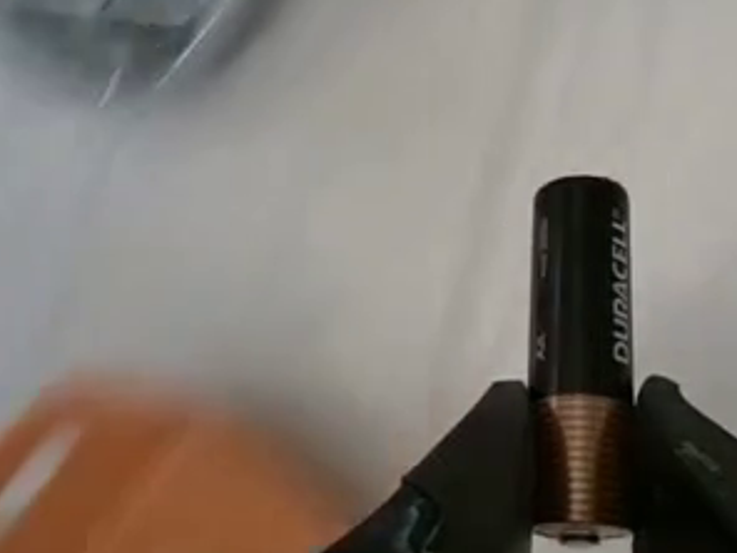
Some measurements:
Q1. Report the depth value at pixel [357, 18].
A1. ~24.3 cm

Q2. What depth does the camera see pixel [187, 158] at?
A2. ~26.4 cm

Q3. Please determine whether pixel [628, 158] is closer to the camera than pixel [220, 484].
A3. Yes

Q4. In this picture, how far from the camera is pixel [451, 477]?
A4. ~7.6 cm

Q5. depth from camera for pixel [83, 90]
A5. ~28.1 cm

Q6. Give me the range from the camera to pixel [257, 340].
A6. ~24.9 cm

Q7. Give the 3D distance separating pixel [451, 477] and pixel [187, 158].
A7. ~20.6 cm

